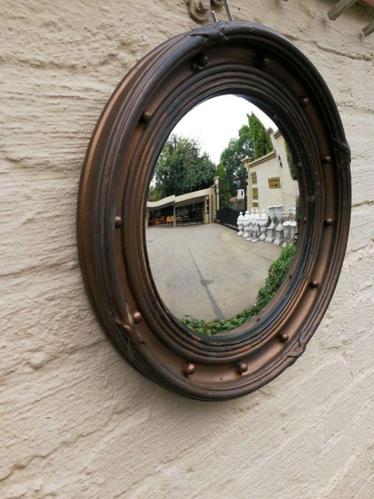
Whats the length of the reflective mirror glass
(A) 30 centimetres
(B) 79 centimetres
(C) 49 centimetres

A

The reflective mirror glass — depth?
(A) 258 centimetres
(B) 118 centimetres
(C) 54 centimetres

C

